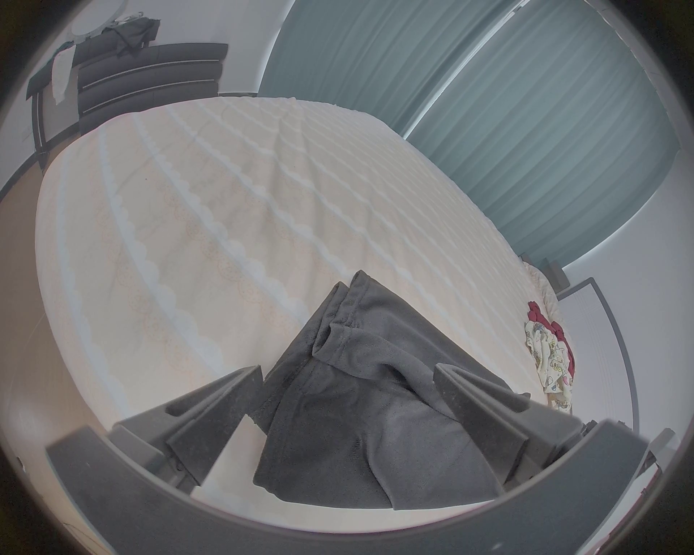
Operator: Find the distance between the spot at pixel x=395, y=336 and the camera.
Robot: The spot at pixel x=395, y=336 sits about 7.8 inches away.
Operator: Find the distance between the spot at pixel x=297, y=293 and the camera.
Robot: The spot at pixel x=297, y=293 sits about 6.9 inches away.
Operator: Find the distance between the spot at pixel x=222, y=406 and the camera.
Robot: The spot at pixel x=222, y=406 sits about 2.2 inches away.
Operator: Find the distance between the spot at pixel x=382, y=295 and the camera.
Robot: The spot at pixel x=382, y=295 sits about 8.5 inches away.
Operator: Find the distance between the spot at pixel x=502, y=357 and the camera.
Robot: The spot at pixel x=502, y=357 sits about 12.2 inches away.
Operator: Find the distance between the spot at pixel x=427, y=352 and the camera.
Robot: The spot at pixel x=427, y=352 sits about 8.3 inches away.
